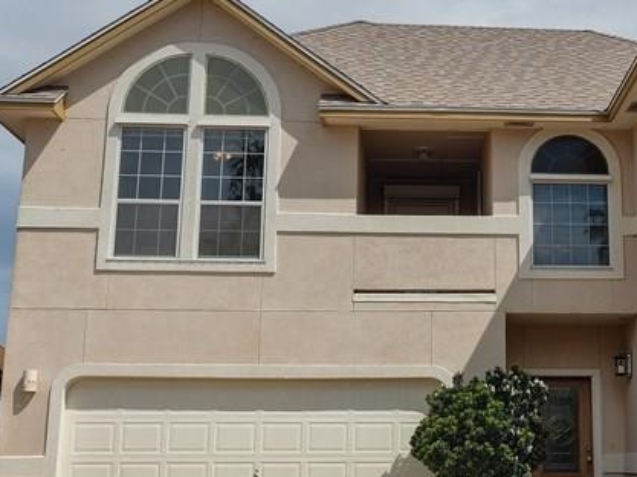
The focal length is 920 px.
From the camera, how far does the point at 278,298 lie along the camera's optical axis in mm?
13984

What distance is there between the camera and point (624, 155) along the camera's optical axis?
45.9ft

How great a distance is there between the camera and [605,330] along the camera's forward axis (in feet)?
46.8

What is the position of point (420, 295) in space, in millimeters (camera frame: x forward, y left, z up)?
(13793, -1545, -859)

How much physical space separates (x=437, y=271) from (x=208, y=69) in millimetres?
4752

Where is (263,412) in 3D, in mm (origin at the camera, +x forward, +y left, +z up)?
(13839, 763, -2538)

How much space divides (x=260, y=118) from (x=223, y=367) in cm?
382

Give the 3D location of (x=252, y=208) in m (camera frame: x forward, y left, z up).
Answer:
(14.33, 0.95, 0.45)

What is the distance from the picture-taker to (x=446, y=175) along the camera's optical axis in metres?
16.6

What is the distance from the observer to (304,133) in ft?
47.6

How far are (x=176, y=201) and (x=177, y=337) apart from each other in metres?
2.05

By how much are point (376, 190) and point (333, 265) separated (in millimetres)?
3311

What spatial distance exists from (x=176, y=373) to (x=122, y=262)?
72.1 inches

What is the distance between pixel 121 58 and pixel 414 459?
7.53 meters

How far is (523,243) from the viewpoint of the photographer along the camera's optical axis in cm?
1384

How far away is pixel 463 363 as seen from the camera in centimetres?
1350

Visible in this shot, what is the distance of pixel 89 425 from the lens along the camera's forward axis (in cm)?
1406

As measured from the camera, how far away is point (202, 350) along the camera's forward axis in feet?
45.7
